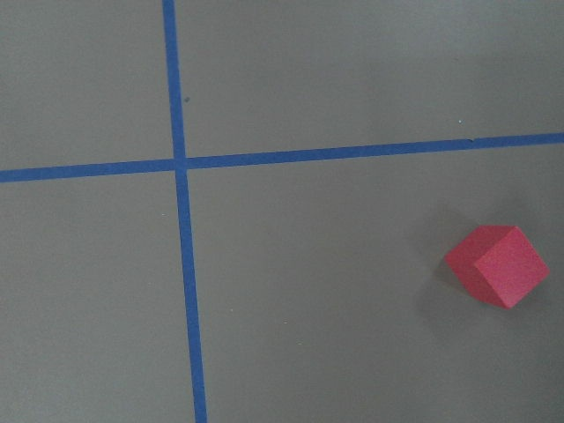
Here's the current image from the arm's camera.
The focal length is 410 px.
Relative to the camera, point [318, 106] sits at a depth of 0.366 m.
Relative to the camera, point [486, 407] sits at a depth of 0.384 m.
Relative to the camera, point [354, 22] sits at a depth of 0.370 m.
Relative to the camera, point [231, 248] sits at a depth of 0.356 m.
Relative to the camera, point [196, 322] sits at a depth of 0.352 m.
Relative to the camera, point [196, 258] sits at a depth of 0.353 m.
